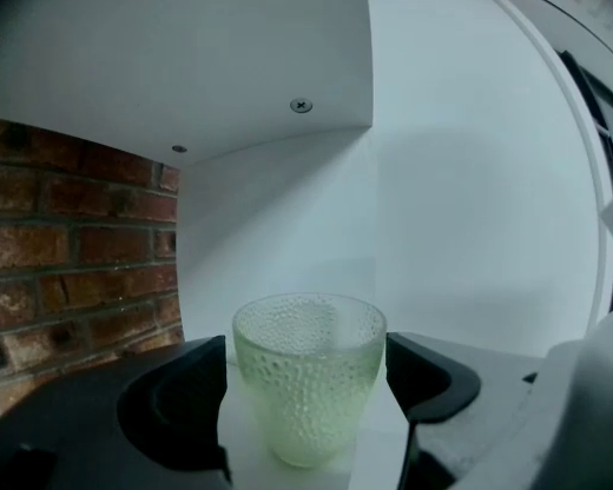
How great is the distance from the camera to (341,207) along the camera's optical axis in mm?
127

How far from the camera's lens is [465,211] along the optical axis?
0.10 meters

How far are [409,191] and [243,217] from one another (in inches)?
5.38

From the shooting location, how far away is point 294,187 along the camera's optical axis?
13.8cm

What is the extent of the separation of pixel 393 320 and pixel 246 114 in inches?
7.40

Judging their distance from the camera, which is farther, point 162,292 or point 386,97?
point 162,292

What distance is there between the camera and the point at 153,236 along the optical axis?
23.0 centimetres

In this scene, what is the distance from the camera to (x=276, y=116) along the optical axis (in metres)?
0.11

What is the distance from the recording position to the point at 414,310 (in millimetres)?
118

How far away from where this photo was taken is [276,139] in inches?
5.56

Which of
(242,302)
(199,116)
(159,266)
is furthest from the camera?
(159,266)

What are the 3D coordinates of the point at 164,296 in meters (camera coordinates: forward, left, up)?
(0.245, 0.239, -0.084)

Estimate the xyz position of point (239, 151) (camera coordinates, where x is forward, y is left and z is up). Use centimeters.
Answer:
(15.3, 6.3, 9.0)

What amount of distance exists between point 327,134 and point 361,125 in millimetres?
28

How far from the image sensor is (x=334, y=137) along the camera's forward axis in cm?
12.7

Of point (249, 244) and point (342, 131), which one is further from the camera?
point (249, 244)

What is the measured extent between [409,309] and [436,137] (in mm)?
136
